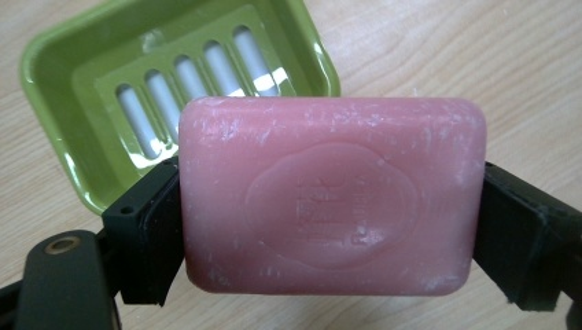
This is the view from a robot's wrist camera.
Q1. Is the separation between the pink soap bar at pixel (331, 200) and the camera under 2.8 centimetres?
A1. no

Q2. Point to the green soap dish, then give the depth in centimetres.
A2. (76, 83), 15 centimetres

